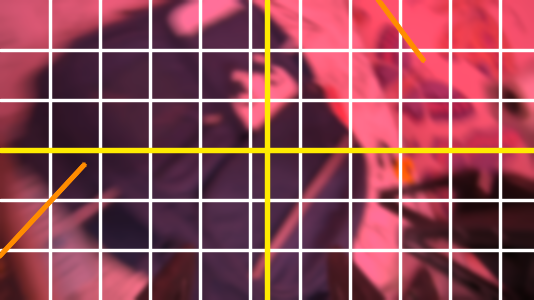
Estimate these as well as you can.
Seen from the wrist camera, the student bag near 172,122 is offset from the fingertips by 4 in left.
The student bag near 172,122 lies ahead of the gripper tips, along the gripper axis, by 6 in.
